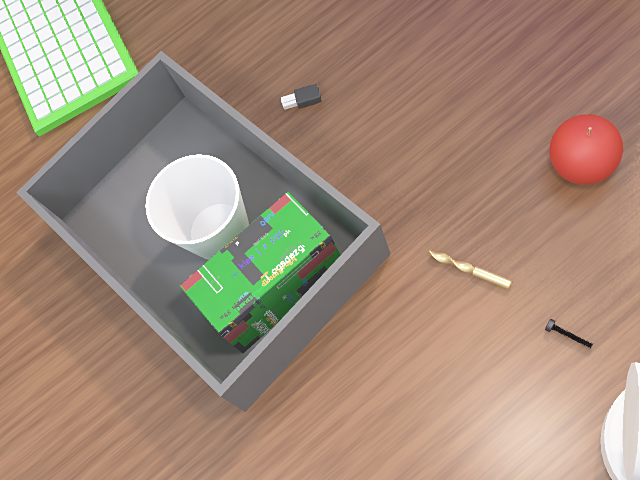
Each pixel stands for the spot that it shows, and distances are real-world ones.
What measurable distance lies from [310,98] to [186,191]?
0.163m

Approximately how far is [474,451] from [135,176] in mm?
441

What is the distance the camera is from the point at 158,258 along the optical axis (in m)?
0.835

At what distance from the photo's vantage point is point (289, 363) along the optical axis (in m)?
0.769

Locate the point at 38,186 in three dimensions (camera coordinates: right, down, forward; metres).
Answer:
(-0.276, -0.053, 0.817)

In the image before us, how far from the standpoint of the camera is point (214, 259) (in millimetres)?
739

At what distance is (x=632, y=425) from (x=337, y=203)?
308mm

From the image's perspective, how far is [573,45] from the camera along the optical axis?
833 mm

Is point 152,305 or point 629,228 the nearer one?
point 629,228

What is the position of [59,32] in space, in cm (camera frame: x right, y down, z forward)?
(-29.8, -23.7, 95.2)

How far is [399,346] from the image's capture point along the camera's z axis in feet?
2.482

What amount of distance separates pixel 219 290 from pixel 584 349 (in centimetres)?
32.2

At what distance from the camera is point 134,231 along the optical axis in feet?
2.794

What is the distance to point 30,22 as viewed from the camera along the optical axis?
0.968m

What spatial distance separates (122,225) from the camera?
2.812 feet

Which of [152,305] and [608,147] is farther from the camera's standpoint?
[152,305]

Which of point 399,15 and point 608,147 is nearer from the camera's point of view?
point 608,147
